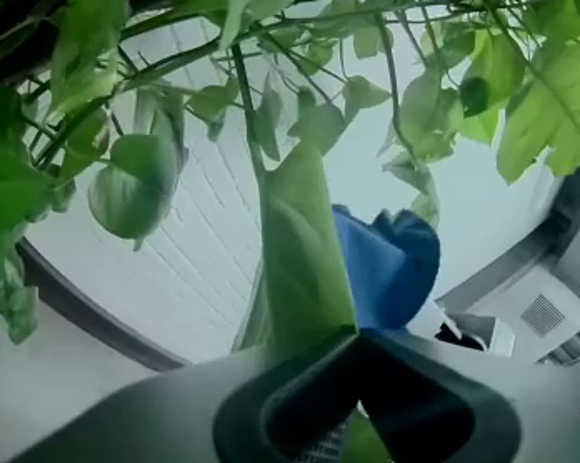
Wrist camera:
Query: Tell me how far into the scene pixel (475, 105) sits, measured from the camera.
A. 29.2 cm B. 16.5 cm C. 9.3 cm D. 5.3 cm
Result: A.
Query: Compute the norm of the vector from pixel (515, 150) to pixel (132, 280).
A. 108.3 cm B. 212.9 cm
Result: A.
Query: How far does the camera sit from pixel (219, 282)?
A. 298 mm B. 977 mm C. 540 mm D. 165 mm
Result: B.
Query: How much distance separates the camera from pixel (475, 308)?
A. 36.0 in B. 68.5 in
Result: B.
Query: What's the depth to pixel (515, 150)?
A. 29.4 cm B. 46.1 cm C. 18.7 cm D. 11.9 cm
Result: C.
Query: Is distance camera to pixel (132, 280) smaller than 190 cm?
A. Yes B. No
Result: A.
